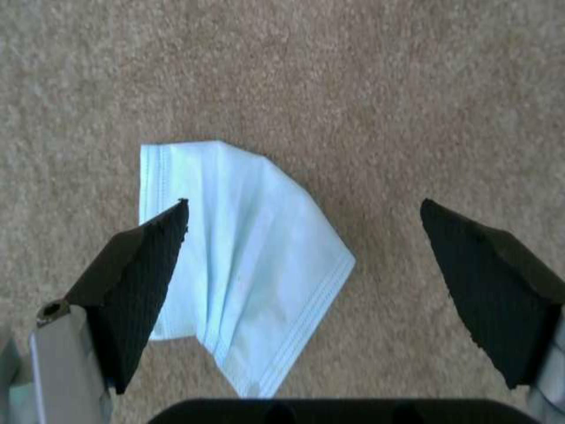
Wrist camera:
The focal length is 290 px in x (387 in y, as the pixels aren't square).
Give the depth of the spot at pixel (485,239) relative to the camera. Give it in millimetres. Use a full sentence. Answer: From the viewpoint of this photo, the spot at pixel (485,239) is 90 millimetres away.
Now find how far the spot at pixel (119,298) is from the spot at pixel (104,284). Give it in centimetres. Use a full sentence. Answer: The spot at pixel (104,284) and the spot at pixel (119,298) sit about 0.5 centimetres from each other.
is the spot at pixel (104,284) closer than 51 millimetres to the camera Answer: no
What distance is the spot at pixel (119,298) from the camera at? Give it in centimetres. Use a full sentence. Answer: The spot at pixel (119,298) is at a depth of 8.0 centimetres.
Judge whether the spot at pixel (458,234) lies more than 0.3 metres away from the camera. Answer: no
